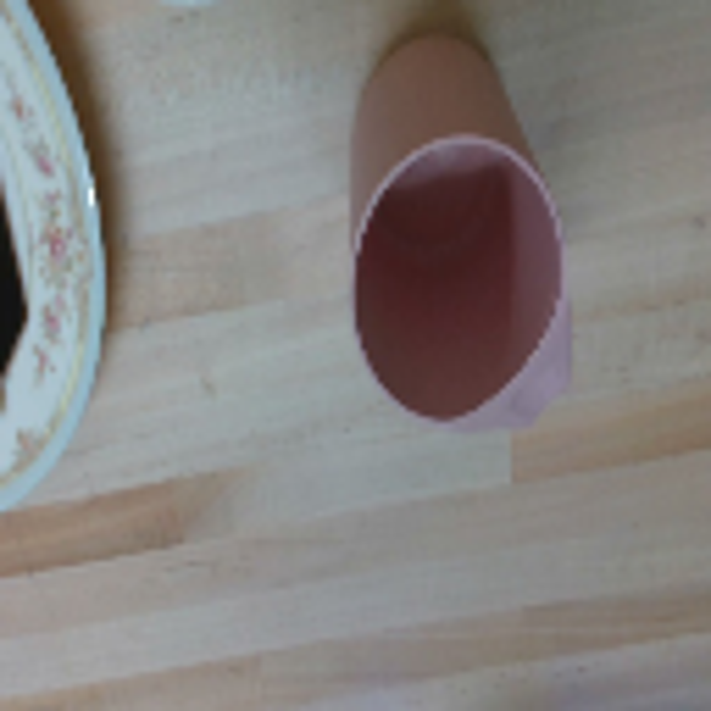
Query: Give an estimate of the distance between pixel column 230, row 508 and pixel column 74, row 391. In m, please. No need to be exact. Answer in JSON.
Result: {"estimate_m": 0.10}
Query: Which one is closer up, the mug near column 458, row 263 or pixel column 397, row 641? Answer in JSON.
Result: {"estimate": "mug near column 458, row 263"}
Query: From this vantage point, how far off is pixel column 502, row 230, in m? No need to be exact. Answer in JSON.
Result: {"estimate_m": 0.31}
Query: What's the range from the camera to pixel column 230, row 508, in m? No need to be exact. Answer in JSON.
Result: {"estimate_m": 0.41}
